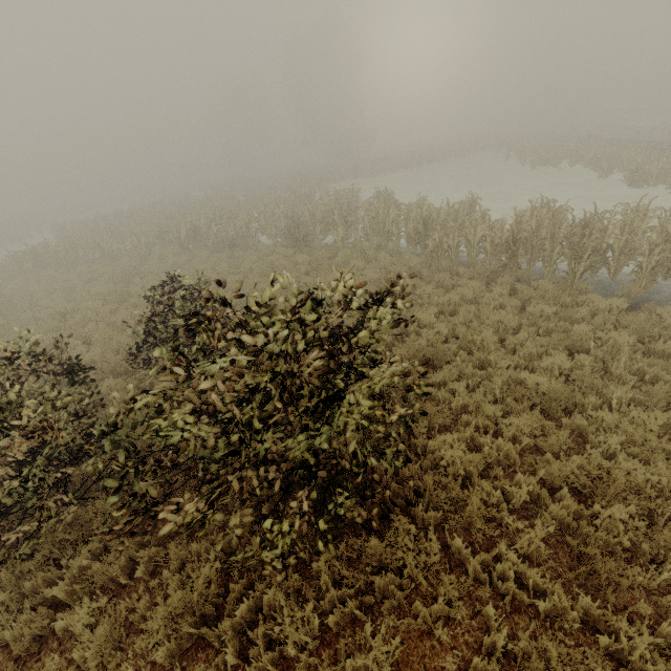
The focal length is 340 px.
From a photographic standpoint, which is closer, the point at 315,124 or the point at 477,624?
the point at 477,624

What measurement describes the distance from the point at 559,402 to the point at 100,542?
7949mm

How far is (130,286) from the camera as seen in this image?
16.2 meters

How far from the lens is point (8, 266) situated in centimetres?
2159

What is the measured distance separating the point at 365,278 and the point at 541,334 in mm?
6226

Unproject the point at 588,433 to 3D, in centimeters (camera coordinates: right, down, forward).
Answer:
(418, 162, 554)

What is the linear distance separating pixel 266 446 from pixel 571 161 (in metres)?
33.2

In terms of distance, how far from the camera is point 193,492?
5406 mm

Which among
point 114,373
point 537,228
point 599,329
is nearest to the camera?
point 599,329

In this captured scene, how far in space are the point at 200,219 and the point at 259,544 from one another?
2218cm

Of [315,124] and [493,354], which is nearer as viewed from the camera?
[493,354]

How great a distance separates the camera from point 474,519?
14.4ft

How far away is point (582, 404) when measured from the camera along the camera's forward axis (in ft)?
19.5

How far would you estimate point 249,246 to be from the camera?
1891 cm

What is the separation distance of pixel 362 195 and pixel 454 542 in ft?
101

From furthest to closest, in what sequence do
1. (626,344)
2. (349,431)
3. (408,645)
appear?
(626,344) → (408,645) → (349,431)

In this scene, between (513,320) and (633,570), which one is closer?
(633,570)

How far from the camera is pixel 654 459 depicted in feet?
16.0

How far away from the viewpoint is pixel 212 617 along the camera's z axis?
420 centimetres
